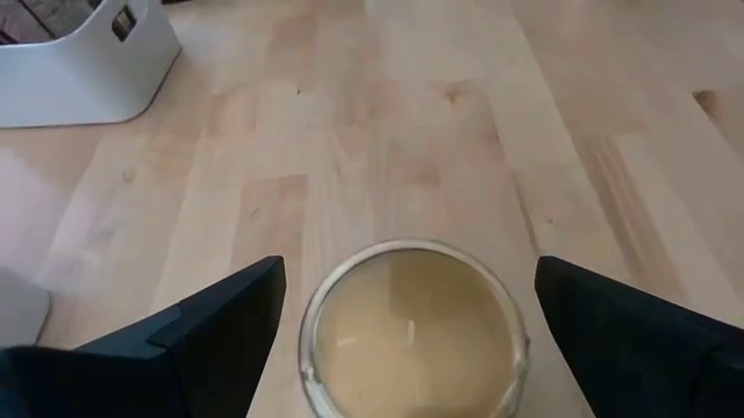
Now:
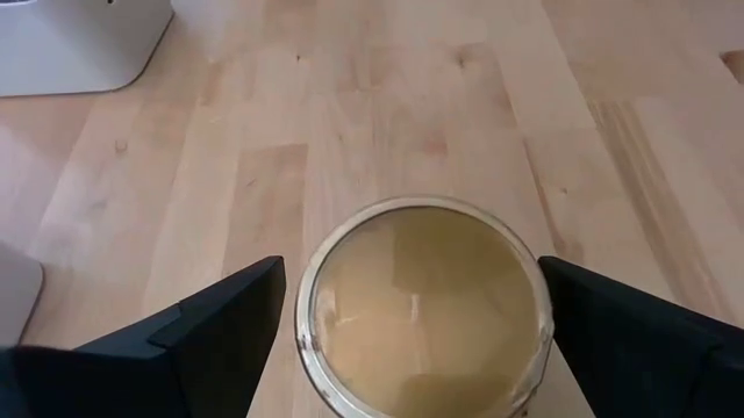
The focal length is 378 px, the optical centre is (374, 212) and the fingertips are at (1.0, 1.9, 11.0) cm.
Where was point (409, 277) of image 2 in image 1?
[403, 311]
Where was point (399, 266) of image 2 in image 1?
[394, 301]
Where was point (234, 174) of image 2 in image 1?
[238, 203]
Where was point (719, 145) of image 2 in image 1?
[693, 179]
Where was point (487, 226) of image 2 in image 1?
[470, 268]
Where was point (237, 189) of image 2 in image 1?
[241, 218]
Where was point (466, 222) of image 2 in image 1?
[452, 263]
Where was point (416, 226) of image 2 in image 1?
[410, 266]
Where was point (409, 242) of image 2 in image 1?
[403, 279]
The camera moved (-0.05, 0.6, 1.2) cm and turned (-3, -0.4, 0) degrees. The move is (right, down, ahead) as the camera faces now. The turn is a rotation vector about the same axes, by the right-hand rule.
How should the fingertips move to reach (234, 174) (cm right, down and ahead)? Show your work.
In image 1: (238, 203)
Lens distortion: small
With the camera's turn undone = (238, 203) rotated by (3, 0.4, 0) degrees = (241, 183)
Disparity in y = 183 - 174 = 9 px, too small to triangulate
Depth ≈ 25.5 cm
Right of the camera = (x - centre x) * depth / focal length = (234 - 374) * 25.5 / 378 = -9.4 cm
Down from the camera = (y - centre y) * depth / focal length = (174 - 212) * 25.5 / 378 = -2.6 cm
Offset = (right, down, depth) - fingertips = (-9.4, -2.6, 25.5) - (1.0, 1.9, 11.0) = (-10.4, -4.5, 14.5) cm
Would closing now pinch that exact spot? no
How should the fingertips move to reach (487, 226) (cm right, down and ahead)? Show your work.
In image 1: (470, 268)
Lens distortion: small
With the camera's turn undone = (470, 268) rotated by (3, 0.4, 0) degrees = (472, 248)
Disparity in y = 248 - 226 = 22 px
Pixels from centre = 248 - 212 = 36 px
Depth = (focal length * move down - pixels from centre * move ahead) / disparity = (378 * 0.6 - 36 * 1.2) / 22 = (226.8 - 43.2) / 22 = 183.6 / 22 = 8.3 cm
Right of the camera = (x - centre x) * depth / focal length = (487 - 374) * 8.3 / 378 = 2.5 cm
Down from the camera = (y - centre y) * depth / focal length = (226 - 212) * 8.3 / 378 = 0.3 cm
Offset = (right, down, depth) - fingertips = (2.5, 0.3, 8.3) - (1.0, 1.9, 11.0) = (1.5, -1.6, -2.7) cm
Would closing now pinch that exact spot? no
